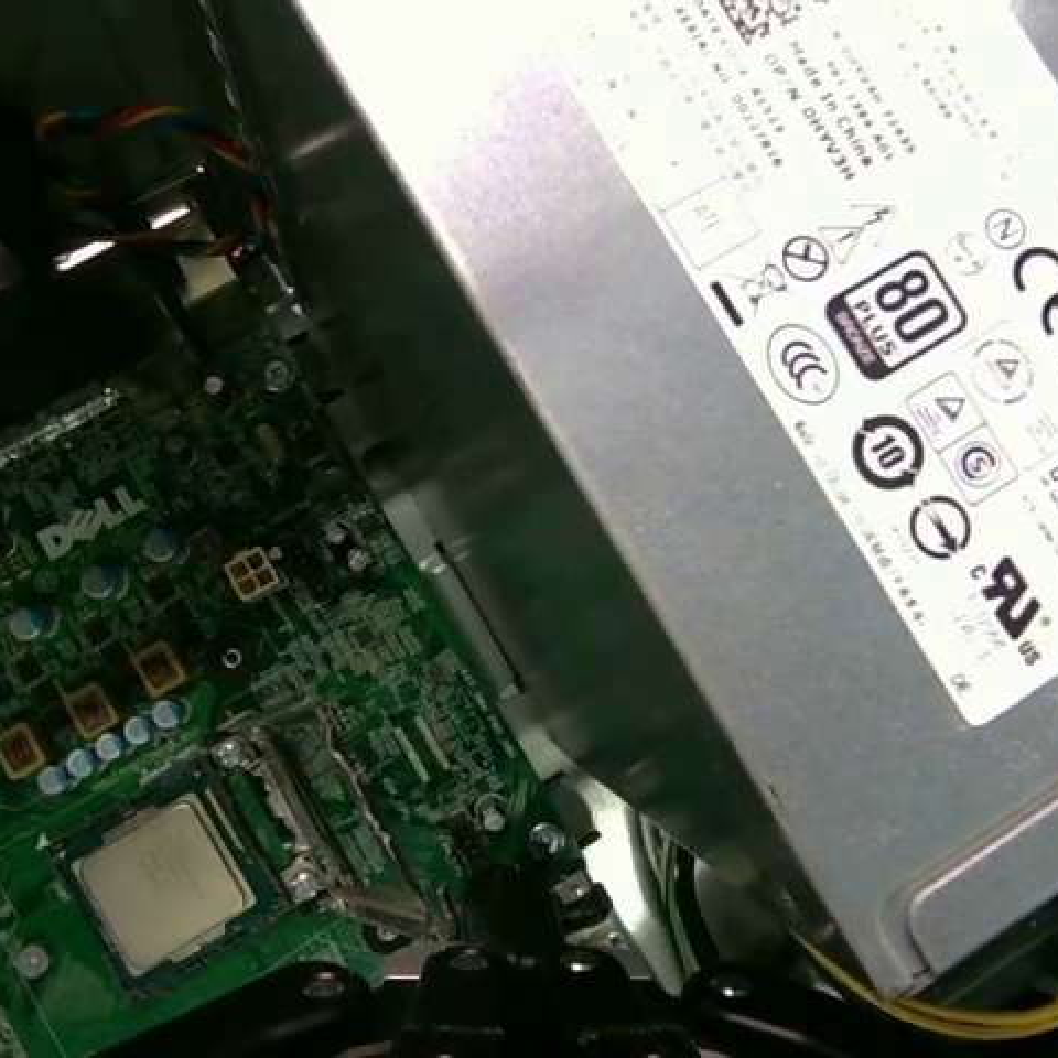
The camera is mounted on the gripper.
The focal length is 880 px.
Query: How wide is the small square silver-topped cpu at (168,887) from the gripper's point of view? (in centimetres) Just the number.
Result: 3.3
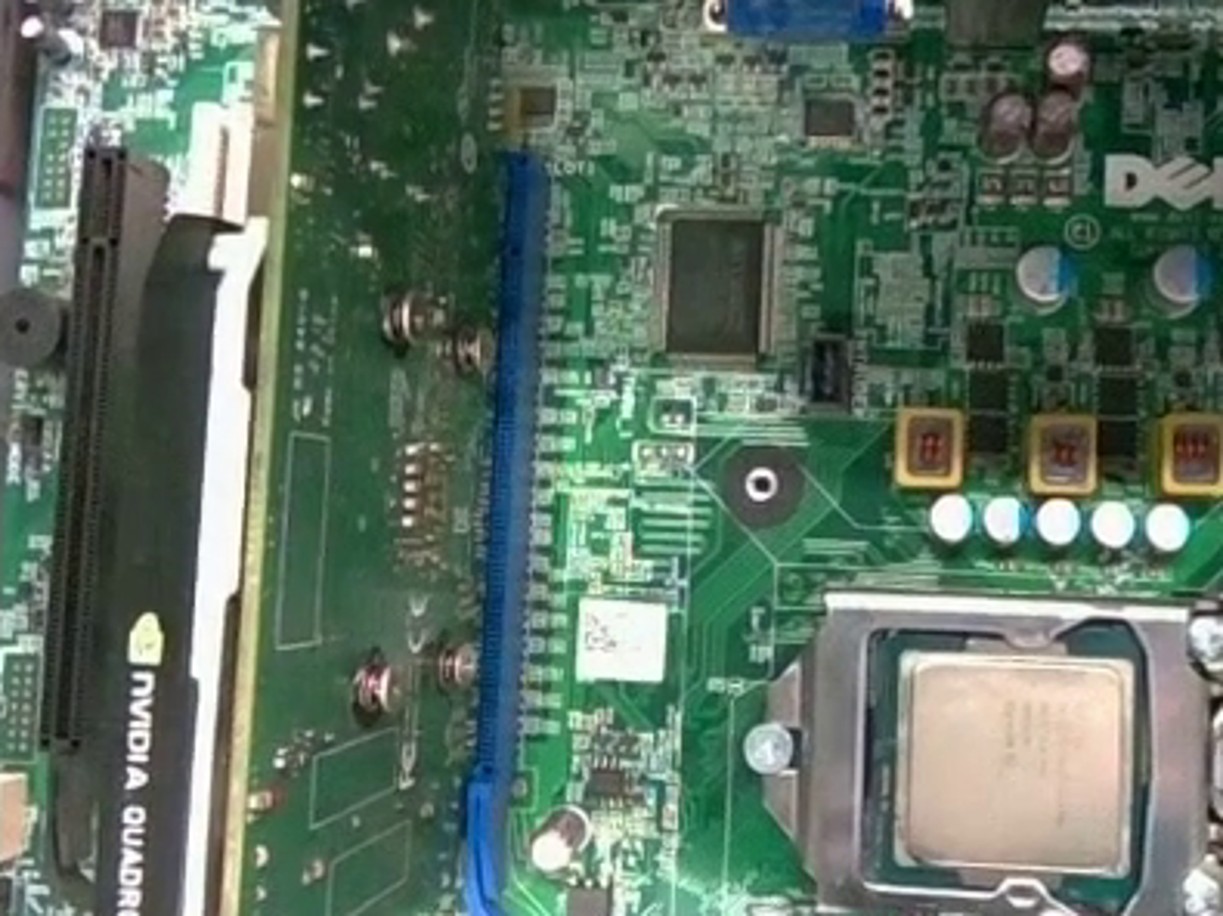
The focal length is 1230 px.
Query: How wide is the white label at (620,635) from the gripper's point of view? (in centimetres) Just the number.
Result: 1.3
